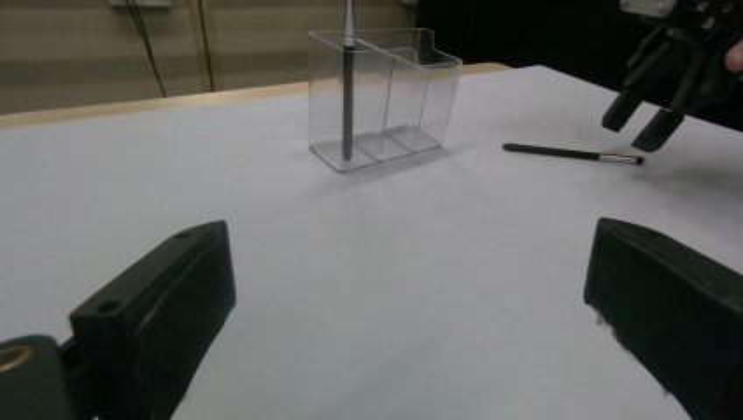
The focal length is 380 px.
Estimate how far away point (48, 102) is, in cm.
115.5
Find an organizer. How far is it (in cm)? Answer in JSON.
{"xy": [405, 74], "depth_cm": 30.4}
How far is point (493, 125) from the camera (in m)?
0.451
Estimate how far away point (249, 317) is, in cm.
19.9
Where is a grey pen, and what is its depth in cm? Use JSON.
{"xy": [349, 28], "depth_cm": 25.8}
